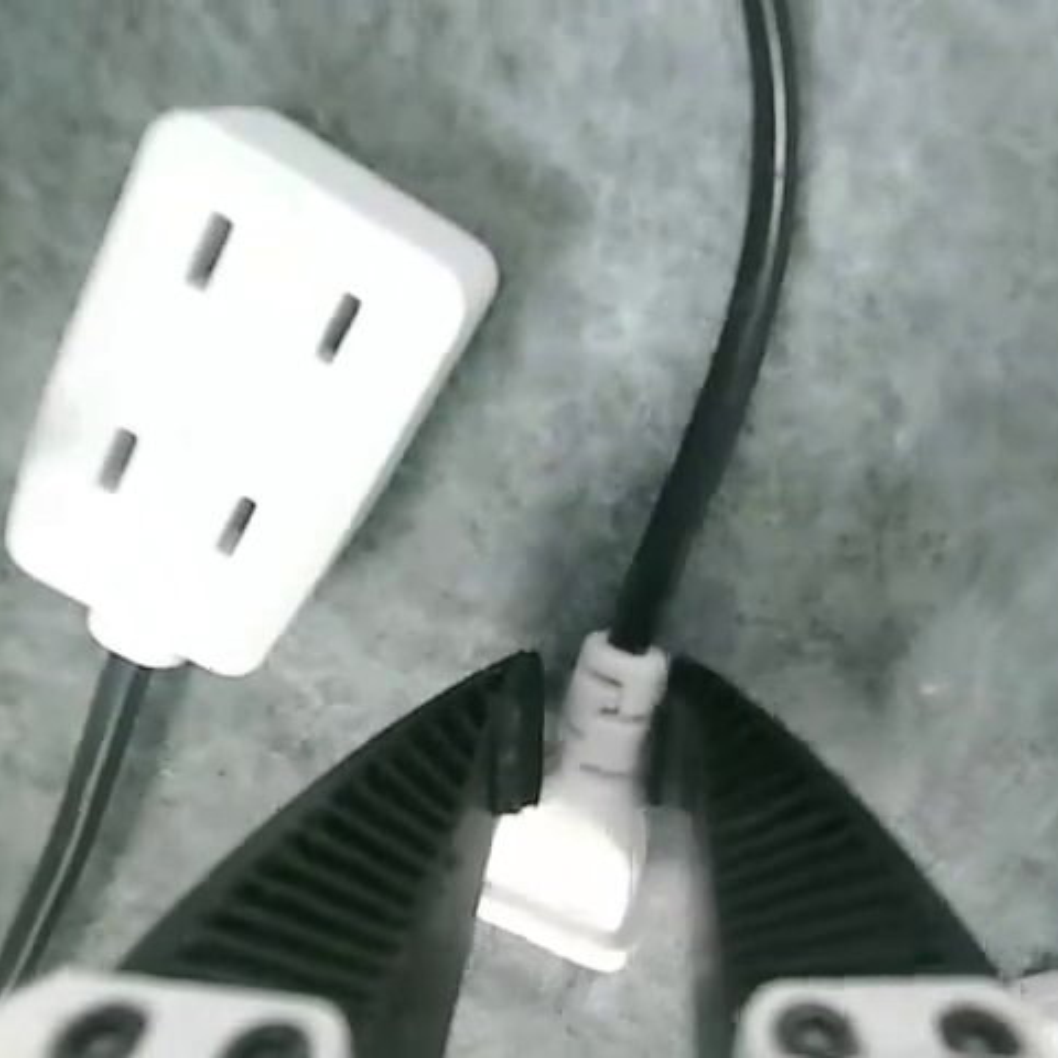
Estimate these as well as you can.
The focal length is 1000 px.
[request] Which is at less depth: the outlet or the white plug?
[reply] the outlet
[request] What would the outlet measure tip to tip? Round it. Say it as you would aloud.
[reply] six centimetres
